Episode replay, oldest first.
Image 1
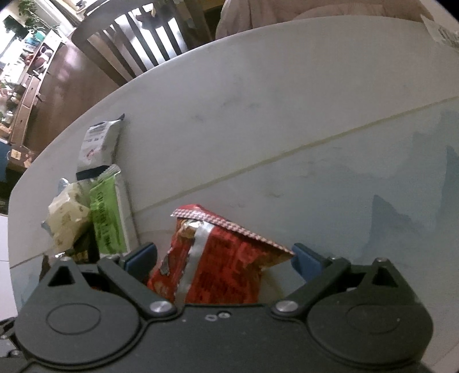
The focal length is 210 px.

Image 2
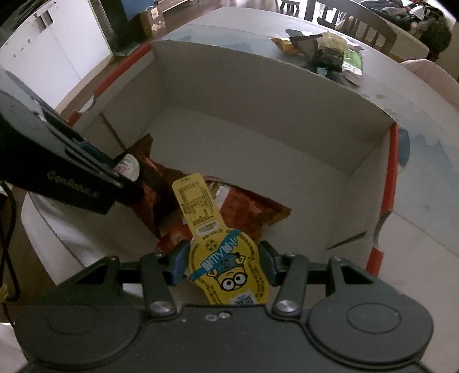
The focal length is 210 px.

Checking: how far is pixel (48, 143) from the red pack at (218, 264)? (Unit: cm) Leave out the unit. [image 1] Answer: 224.8
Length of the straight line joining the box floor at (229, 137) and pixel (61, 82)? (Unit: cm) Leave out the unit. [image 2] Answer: 187.0
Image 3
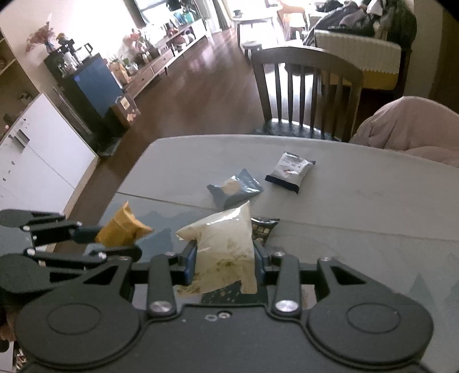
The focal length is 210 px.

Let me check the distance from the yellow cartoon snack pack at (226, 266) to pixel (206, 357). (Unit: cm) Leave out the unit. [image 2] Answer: 10.1
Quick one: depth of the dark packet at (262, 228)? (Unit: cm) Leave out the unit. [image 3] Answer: 31.4
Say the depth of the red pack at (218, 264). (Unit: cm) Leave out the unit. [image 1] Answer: 11.9
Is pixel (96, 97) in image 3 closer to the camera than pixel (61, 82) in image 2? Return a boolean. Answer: false
